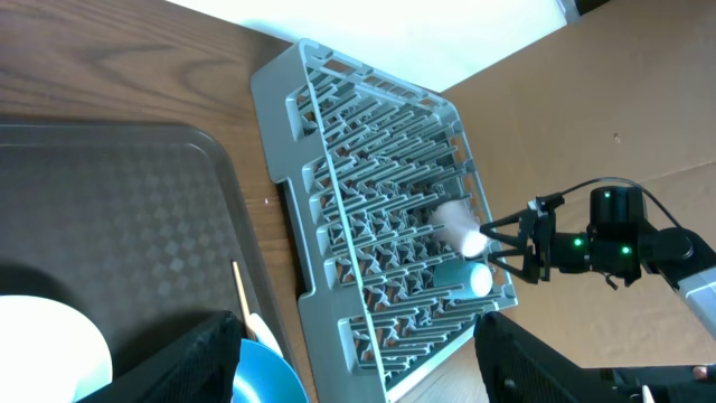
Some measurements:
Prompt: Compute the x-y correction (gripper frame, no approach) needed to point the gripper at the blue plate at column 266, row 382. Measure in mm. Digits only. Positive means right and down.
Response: (-94, 250)

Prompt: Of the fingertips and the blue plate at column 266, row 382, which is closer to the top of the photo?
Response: The fingertips.

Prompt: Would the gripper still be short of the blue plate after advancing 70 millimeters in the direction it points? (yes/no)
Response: Yes.

